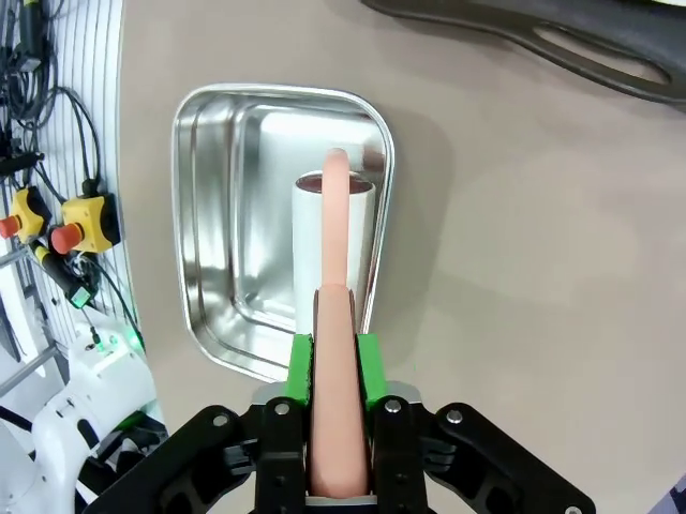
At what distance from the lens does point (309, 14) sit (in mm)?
202

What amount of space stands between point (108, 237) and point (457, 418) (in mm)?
562

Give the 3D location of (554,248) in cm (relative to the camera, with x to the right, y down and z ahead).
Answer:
(12.8, -1.0, 21.3)

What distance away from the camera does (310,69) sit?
0.217 m

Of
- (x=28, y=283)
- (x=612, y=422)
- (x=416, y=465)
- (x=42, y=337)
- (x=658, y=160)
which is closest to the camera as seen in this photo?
(x=416, y=465)

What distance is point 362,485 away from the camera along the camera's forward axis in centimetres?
8.8

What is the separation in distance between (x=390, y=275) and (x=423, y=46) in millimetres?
145

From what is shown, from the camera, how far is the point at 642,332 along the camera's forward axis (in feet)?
0.687

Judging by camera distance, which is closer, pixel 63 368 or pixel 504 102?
pixel 504 102

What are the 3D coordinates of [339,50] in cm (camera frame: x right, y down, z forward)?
(-0.3, -12.7, 20.7)

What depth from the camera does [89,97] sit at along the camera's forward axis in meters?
0.452

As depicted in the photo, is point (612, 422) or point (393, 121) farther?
point (612, 422)

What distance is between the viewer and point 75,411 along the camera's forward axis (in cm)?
48.6

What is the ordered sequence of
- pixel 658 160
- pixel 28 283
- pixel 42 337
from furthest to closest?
pixel 42 337 > pixel 28 283 > pixel 658 160

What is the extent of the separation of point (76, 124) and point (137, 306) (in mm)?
358

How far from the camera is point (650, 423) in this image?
22.9 cm

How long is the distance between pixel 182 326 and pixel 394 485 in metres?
0.312

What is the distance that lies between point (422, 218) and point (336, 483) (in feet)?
0.575

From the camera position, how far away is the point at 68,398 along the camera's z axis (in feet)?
1.627

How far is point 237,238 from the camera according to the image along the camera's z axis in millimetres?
276

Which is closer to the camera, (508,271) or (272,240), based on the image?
(508,271)

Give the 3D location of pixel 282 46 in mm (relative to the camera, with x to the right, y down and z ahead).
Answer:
(-39, -137, 216)

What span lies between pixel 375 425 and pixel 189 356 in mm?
308
